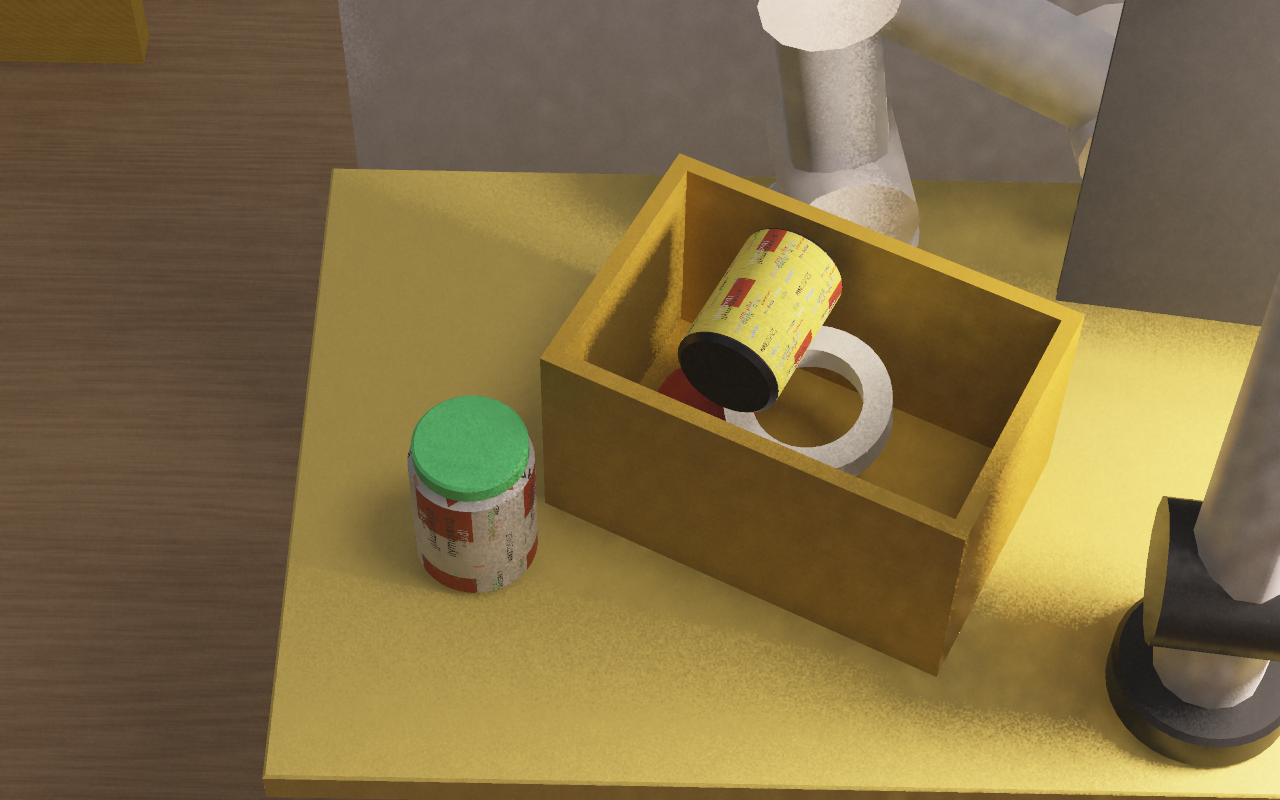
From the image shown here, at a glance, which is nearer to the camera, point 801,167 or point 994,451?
point 994,451

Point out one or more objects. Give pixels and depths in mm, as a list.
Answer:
- can (760,320): 1664 mm

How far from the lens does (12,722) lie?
2.62 metres

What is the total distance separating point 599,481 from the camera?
1.73 metres

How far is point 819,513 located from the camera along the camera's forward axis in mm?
1630

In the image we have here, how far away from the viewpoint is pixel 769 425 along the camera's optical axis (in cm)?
182.8

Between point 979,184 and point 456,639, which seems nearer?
point 456,639

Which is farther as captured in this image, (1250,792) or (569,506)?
(569,506)

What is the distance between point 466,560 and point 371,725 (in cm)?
12.6

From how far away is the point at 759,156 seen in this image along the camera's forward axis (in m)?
2.22

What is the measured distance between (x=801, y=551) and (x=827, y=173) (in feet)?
0.94

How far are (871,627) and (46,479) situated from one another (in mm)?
1362

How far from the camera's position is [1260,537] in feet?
4.92

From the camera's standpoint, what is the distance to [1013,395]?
5.774ft

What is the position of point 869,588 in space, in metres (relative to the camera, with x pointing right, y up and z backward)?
(0.150, -0.124, -1.669)

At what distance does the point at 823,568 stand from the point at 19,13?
1759 mm

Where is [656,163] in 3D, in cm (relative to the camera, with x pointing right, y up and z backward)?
(1.4, 20.7, -223.0)

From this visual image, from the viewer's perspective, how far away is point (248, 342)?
114.66 inches
